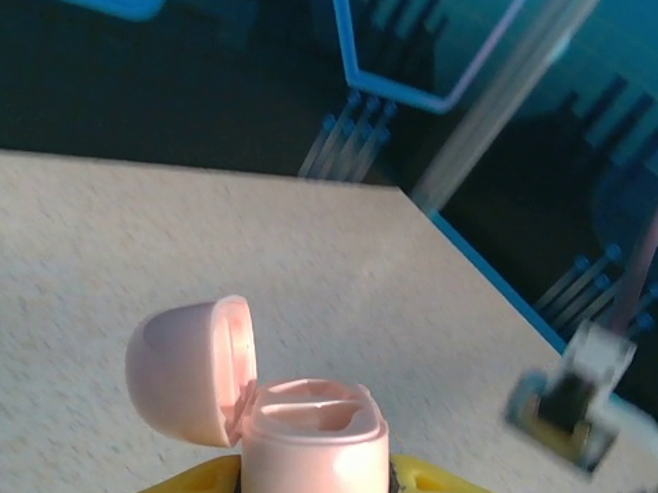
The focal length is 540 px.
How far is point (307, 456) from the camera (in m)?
0.069
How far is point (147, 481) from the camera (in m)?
0.314
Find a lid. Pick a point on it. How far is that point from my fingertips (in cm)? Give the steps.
Where the fingertips would meet: pixel (315, 492), depth ≈ 9.3 cm
Lid: pixel (190, 361), depth ≈ 8.5 cm
Ahead = object depth − fingertip depth = 8.5 − 9.3 = -0.8 cm
Right of the fingertips ≈ -2.0 cm
Down from the fingertips ≈ -2.4 cm
Distance = √(ahead² + right² + down²) = √((-0.8)² + (-2.0)² + (-2.4)²) = 3.2 cm
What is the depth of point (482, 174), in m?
0.850
